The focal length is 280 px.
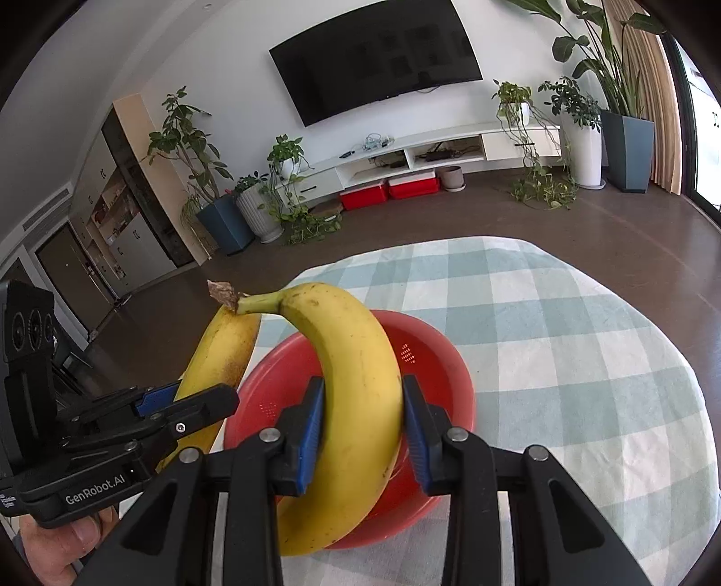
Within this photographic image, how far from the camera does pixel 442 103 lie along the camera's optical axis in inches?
56.72

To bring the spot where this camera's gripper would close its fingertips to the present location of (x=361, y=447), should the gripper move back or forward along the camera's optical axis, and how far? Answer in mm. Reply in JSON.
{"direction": "back", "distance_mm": 46}

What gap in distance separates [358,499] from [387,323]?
0.528 ft

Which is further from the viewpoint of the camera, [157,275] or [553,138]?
[157,275]

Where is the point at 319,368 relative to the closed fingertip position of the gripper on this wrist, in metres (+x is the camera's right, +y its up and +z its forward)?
(-0.041, -0.016, 0.132)

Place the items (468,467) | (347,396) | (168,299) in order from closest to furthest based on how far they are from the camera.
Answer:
1. (468,467)
2. (347,396)
3. (168,299)

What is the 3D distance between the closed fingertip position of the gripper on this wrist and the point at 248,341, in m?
0.075

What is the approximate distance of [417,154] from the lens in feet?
5.489

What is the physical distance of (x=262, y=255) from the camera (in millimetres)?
2042

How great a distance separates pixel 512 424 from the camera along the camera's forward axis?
0.573ft

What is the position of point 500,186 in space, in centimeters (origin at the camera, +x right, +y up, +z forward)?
(93.8, 85.7, 155.7)

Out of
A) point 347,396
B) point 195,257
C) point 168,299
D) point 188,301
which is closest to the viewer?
point 347,396

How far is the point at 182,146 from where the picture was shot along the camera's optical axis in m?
1.765

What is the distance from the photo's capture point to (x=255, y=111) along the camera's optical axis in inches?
65.67

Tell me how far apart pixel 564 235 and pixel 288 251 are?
172.7cm

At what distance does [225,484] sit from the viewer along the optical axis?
0.187ft

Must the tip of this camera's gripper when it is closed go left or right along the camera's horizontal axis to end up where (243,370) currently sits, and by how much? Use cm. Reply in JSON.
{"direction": "left", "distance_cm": 7.1}

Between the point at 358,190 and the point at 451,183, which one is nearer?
the point at 451,183

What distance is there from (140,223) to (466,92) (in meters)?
3.591

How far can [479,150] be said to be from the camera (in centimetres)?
149.0

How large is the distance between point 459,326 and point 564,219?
136.7 centimetres

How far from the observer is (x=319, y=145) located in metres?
1.834

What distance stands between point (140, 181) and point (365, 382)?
3423mm

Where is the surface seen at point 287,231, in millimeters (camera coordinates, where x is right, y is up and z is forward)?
(-624, 691, 2196)

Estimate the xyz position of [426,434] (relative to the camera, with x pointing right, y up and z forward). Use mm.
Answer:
(20, -37, 77)

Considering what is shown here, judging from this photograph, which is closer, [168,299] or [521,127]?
[521,127]

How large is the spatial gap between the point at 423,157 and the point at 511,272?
1.711 m
